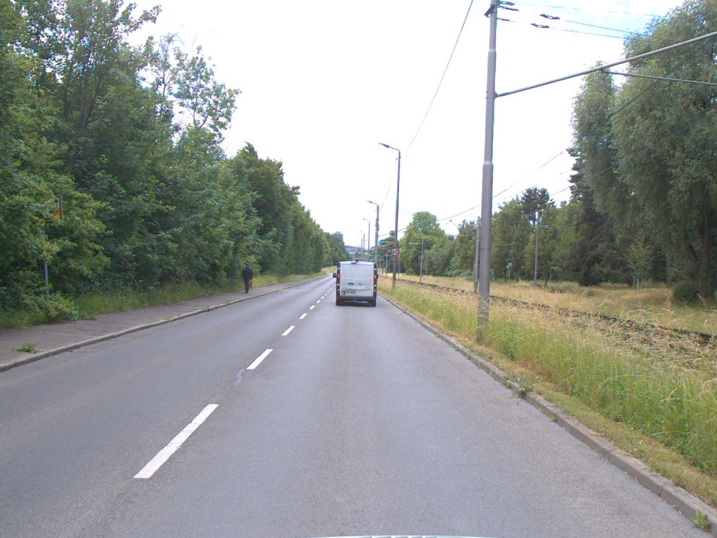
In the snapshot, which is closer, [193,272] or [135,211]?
[135,211]

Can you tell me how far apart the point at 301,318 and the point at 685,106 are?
3501 centimetres

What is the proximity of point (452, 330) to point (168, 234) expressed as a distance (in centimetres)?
1311

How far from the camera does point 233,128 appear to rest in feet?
130

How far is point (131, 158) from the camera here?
78.4 ft

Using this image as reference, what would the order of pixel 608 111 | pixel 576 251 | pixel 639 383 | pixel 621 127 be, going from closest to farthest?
pixel 639 383 → pixel 621 127 → pixel 608 111 → pixel 576 251

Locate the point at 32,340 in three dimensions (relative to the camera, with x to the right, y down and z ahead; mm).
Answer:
(-6206, 1293, 14077)

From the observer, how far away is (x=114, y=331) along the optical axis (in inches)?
672

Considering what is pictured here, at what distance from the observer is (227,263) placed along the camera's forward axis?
39147 millimetres

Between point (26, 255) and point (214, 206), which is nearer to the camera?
point (26, 255)

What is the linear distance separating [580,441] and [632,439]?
0.56 metres

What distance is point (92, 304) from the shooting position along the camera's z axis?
2017 cm

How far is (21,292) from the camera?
53.0 feet

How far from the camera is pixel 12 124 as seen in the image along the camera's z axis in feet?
60.9

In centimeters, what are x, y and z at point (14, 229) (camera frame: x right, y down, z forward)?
(-704, -78, 1512)

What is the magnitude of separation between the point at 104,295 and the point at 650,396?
19378mm

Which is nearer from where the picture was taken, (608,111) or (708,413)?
(708,413)

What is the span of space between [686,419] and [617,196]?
42953 millimetres

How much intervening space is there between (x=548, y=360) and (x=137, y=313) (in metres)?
15.0

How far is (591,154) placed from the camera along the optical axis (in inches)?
1903

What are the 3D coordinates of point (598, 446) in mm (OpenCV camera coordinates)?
(2173, 1525, 6583)

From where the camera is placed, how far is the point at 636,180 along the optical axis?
41394mm

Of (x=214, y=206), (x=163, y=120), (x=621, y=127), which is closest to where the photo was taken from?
(x=163, y=120)
